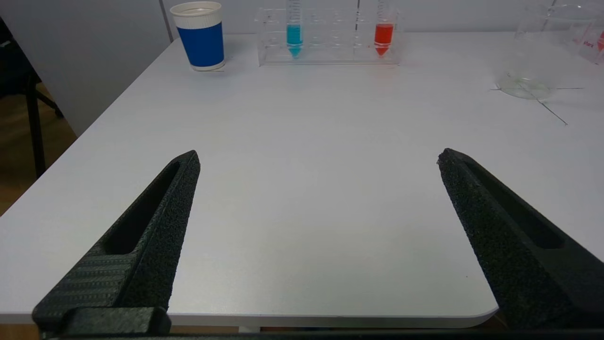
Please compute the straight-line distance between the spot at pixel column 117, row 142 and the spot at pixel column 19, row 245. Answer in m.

0.145 m.

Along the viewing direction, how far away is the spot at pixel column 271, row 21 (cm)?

57.2 cm.

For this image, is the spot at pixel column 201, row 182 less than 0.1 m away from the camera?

No.

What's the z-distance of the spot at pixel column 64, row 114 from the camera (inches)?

37.1 in.

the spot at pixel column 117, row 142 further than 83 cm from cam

No.

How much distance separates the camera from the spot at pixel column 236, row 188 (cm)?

30.3 cm.

